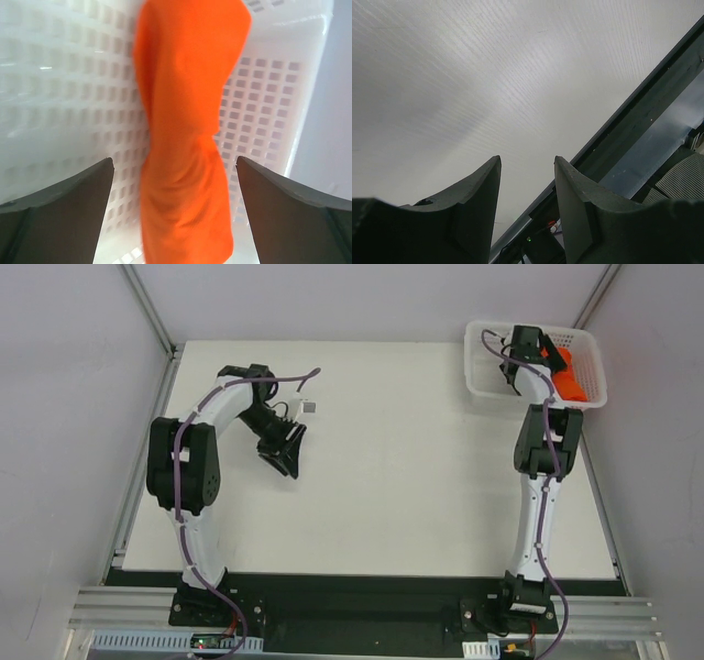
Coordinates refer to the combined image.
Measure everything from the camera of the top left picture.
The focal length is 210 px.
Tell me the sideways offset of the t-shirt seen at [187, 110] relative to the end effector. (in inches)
Right by 0.3 inches
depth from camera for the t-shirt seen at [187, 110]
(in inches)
5.4 inches
